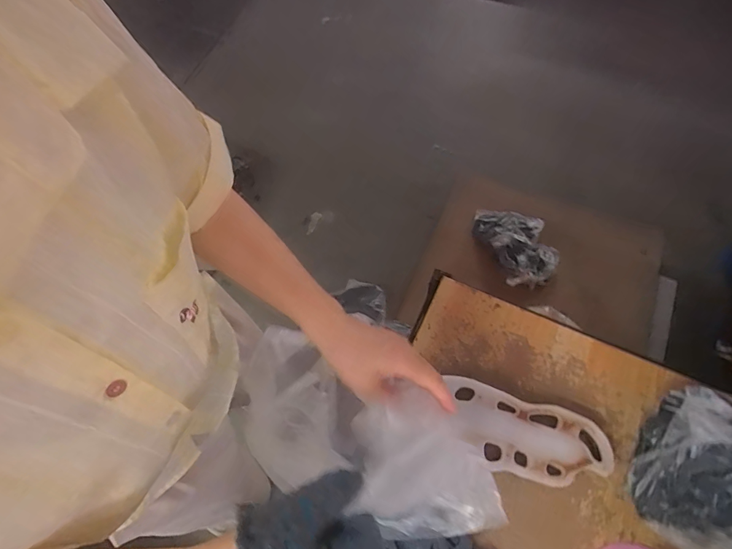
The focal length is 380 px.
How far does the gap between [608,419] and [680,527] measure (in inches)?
4.88

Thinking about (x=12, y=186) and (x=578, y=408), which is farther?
(x=578, y=408)

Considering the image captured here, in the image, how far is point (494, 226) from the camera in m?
1.411

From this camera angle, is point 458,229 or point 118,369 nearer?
point 118,369

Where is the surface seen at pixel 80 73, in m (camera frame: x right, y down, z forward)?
(-0.130, -0.091, 0.175)

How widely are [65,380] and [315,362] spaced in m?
0.312

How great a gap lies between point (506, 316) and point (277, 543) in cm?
43.4

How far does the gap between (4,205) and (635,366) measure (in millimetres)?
654

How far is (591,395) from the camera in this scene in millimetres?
518

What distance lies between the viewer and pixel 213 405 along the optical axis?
0.466 metres

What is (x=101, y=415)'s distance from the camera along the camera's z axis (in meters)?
0.223

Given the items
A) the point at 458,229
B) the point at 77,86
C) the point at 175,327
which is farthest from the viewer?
the point at 458,229

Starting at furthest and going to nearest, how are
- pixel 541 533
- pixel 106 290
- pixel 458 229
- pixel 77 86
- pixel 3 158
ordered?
1. pixel 458 229
2. pixel 541 533
3. pixel 106 290
4. pixel 77 86
5. pixel 3 158

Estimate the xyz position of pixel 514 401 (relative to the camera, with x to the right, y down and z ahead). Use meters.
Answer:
(0.193, 0.165, 0.499)

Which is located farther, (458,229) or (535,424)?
(458,229)

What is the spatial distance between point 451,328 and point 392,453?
29.7 cm

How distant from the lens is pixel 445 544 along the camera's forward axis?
1.437 feet

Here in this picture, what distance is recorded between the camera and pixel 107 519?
11.40 inches

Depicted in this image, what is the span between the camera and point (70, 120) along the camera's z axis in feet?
0.556

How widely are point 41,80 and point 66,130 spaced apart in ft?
0.065

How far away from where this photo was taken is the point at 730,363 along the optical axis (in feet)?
3.315

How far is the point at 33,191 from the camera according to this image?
0.538 ft

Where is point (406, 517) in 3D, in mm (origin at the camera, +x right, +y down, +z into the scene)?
(43, 255, 403)
